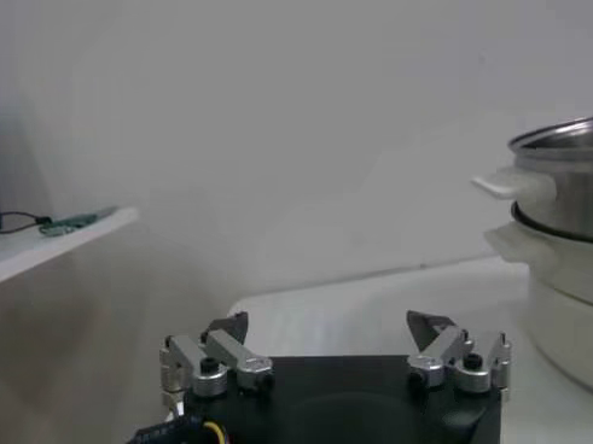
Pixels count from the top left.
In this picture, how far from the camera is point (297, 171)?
690 mm
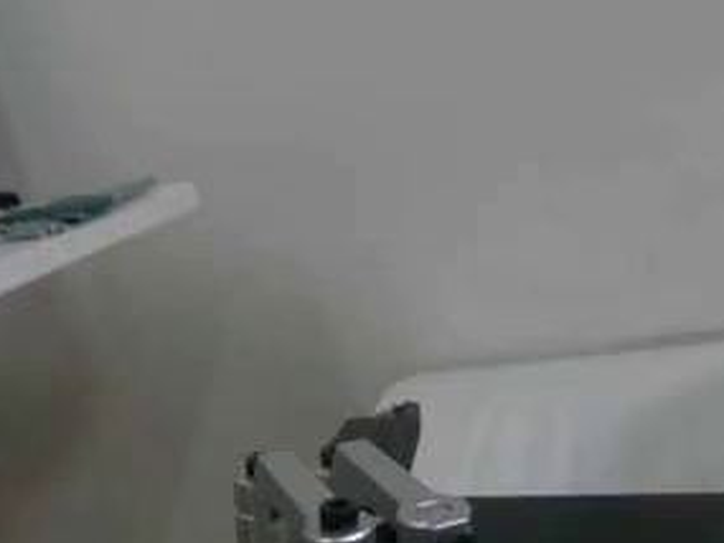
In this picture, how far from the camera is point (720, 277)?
659 mm
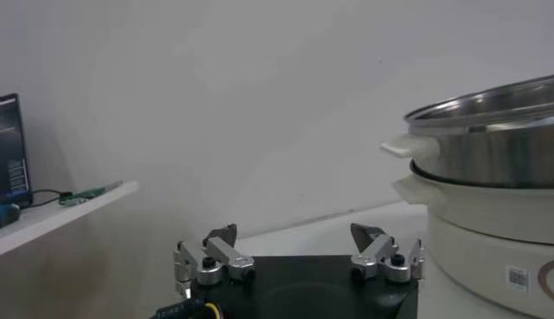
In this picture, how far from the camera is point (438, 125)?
310 mm
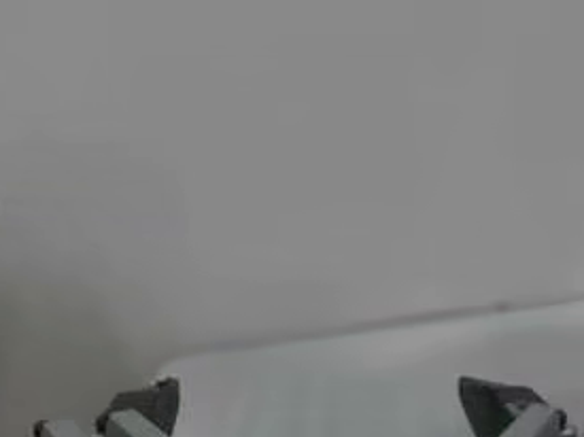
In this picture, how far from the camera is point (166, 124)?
686 mm
